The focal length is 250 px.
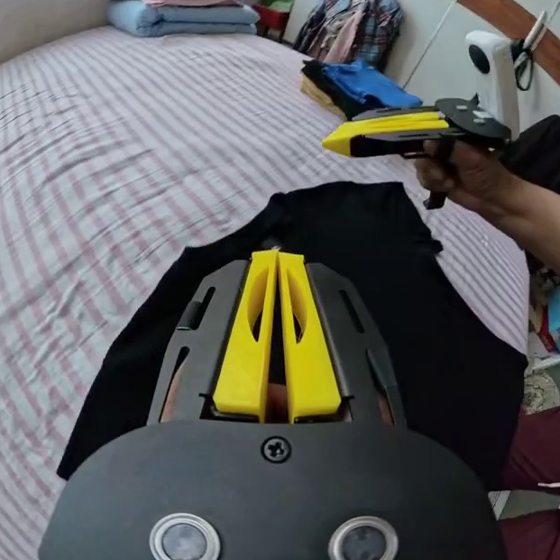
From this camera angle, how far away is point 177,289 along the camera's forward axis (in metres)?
0.40

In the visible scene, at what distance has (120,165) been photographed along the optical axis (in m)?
0.47

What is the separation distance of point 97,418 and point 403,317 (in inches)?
24.03

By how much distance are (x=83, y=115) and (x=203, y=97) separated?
381mm

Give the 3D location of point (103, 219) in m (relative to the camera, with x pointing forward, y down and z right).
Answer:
(0.410, -0.111, -0.344)

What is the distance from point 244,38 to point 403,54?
128.2 centimetres

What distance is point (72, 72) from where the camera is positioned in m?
0.54

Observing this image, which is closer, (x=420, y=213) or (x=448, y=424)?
(x=448, y=424)

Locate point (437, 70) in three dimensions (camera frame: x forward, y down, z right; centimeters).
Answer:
(127.0, -152.7, 122.2)

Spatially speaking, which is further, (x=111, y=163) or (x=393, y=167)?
(x=393, y=167)

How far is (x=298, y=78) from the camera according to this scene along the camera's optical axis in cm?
94.4

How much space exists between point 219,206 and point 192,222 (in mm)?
71

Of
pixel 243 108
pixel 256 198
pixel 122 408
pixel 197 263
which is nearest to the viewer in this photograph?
pixel 122 408

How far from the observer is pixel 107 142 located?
0.47 m

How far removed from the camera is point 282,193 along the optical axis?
1.787 ft

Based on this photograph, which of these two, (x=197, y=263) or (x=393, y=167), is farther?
(x=393, y=167)

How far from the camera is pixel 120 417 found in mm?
304

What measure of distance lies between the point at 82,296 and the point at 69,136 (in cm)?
44.8

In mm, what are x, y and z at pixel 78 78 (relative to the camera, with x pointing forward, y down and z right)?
(530, -696, -718)

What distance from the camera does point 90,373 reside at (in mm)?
315

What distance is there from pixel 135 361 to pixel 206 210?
1.031ft

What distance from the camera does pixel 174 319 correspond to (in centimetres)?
37.9

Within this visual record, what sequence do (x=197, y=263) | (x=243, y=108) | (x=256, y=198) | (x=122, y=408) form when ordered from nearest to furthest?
(x=122, y=408) < (x=197, y=263) < (x=256, y=198) < (x=243, y=108)
